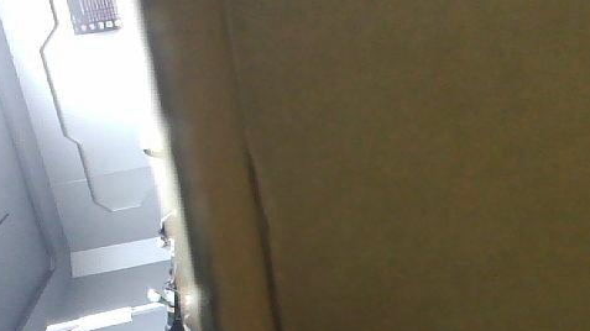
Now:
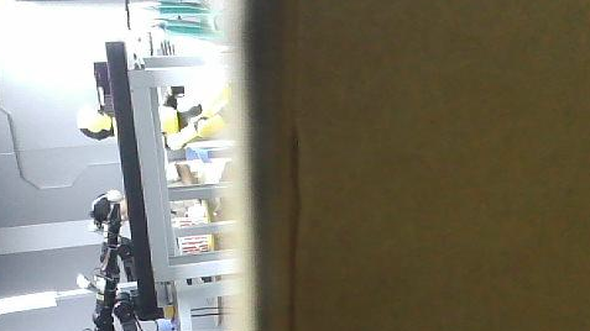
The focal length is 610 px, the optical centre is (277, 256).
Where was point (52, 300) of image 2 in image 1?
[128, 316]
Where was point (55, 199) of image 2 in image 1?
[125, 220]
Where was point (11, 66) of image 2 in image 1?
[77, 97]
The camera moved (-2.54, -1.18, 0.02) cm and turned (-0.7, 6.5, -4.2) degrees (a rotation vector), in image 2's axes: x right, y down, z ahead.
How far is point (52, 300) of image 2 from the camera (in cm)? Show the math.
Match in image 1: (128, 316)
Lens distortion: small
Corrected for the turn = (128, 316) rotated by (0.7, -6.5, 4.2) degrees = (49, 296)
Disparity in y = 296 − 300 = -4 px, too small to triangulate
Depth by eye ≈ 247.1 cm
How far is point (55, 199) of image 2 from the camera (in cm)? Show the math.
Match in image 1: (125, 220)
Lens distortion: small
Corrected for the turn = (125, 220) rotated by (0.7, -6.5, 4.2) degrees = (52, 197)
Disparity in x = 52 − 55 = -3 px, too small to triangulate
Depth by eye ≈ 511.7 cm
